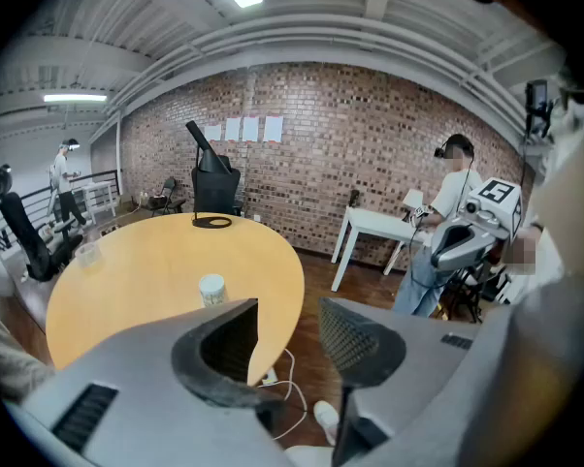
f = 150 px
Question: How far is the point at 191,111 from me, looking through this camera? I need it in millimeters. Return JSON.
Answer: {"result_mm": 1430}

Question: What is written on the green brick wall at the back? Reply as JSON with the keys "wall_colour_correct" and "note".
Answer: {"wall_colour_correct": false, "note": "The brick wall is not green; it is a mix of reddish-brown and paler bricks, with some sheets of paper stuck on it."}

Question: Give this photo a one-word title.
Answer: Workshop

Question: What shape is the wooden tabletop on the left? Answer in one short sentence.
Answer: The tabletop is rounded.

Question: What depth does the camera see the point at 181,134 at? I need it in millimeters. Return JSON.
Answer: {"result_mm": 1586}

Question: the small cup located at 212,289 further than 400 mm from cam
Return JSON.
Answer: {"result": false}

